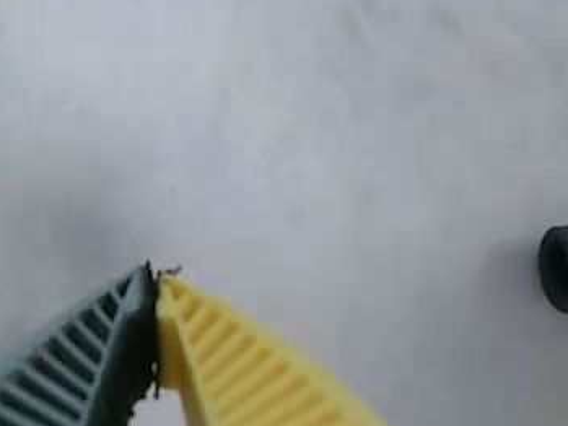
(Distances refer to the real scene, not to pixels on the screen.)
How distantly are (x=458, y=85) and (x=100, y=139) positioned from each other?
88mm

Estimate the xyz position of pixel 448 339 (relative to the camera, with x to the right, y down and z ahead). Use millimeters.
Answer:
(36, 28, 169)

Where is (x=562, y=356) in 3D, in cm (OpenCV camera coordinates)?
(6.0, 3.1, 17.0)

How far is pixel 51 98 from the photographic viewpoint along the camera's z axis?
0.567ft

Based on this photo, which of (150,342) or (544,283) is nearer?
(150,342)

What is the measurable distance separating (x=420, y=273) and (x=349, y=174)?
28 millimetres

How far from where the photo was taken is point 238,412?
98mm

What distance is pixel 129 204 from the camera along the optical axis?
0.17 metres

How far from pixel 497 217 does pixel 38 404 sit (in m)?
0.12

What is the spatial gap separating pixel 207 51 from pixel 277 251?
5.3 cm

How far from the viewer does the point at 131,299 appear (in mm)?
117

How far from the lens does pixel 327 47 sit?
0.598 ft

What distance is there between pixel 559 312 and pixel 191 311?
0.300ft

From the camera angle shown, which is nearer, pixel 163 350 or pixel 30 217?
pixel 163 350

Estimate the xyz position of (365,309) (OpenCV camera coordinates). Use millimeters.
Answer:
(18, 21, 168)

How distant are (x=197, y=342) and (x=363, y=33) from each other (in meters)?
0.10

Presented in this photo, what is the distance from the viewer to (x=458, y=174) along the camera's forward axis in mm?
178

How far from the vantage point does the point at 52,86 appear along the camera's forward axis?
17.3 cm

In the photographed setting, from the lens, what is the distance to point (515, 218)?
0.579ft

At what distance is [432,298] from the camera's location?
17.0 cm

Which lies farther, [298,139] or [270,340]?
[298,139]
